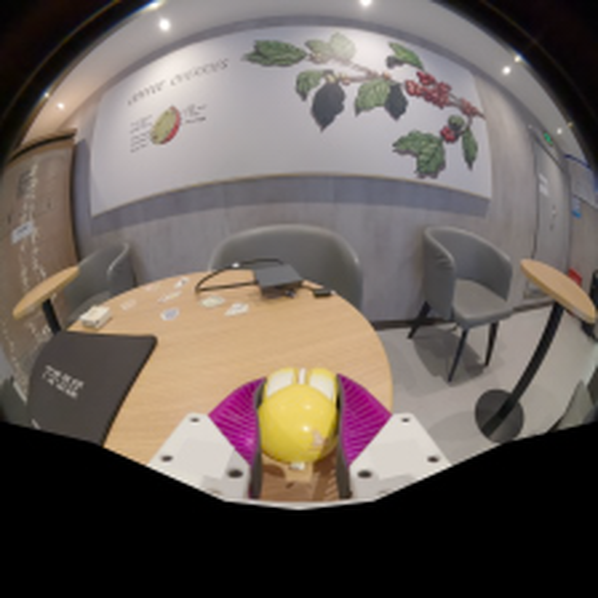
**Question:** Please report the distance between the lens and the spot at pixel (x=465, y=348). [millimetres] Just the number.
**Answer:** 1429

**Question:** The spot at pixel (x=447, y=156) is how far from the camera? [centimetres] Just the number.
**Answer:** 103.5

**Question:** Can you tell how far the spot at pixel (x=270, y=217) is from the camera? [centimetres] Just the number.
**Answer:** 129.0

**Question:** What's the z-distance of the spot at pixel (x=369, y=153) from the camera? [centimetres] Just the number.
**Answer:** 107.6

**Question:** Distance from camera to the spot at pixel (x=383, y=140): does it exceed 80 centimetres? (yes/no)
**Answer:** yes

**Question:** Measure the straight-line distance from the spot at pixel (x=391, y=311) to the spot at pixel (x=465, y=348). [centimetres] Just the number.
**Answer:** 70.3

